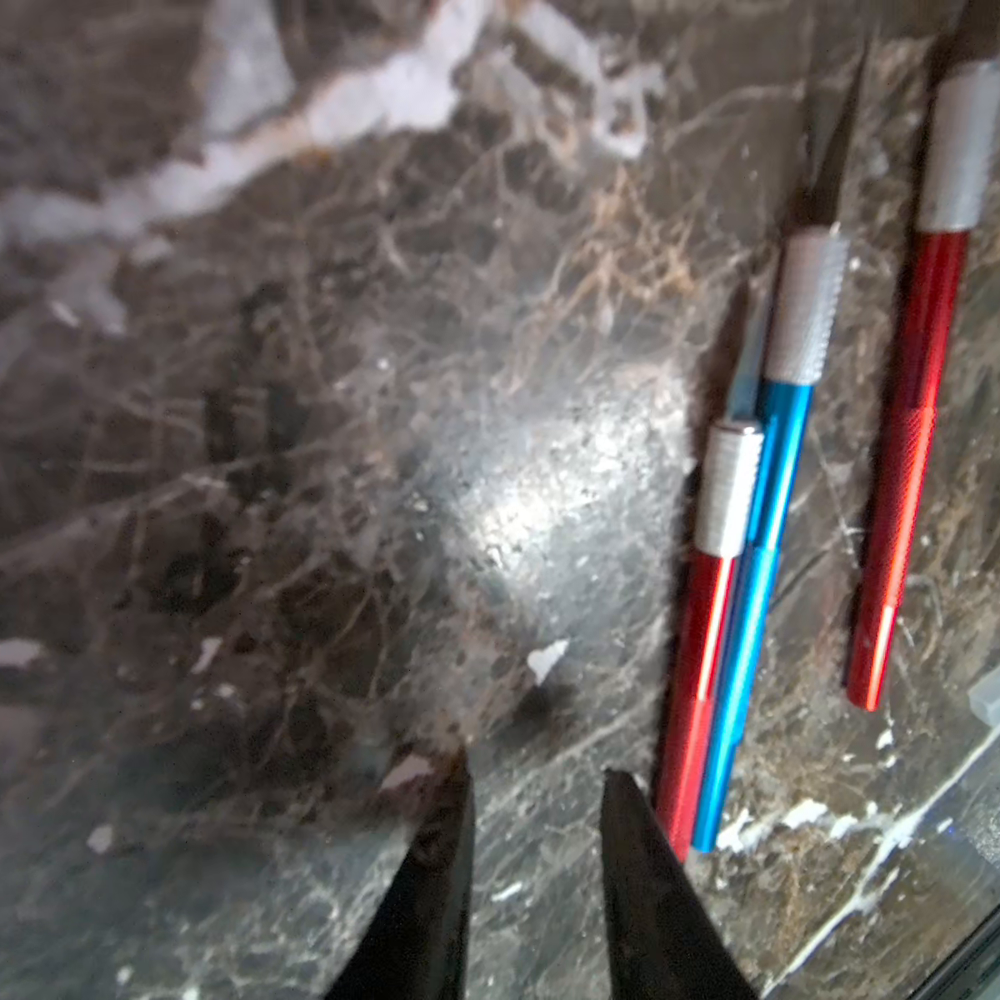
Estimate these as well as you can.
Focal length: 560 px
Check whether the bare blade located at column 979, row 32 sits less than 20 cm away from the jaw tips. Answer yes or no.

yes

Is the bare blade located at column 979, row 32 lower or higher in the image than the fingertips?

higher

